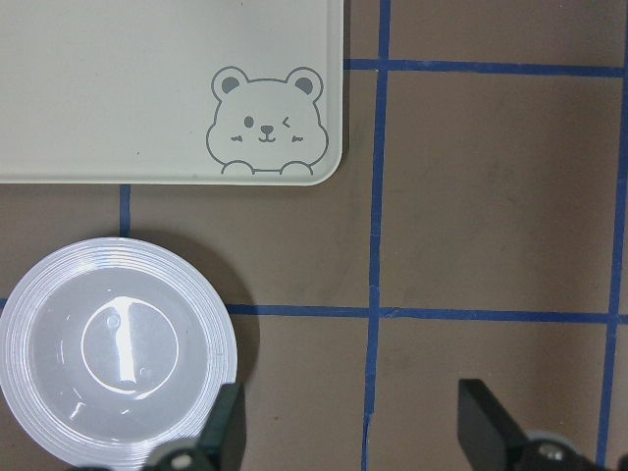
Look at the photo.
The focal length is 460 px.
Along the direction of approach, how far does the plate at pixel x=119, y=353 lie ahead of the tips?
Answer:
Roughly 27.8 centimetres.
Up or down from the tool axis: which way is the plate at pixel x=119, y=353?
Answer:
Down.
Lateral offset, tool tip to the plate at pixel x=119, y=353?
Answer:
20.6 centimetres to the left.
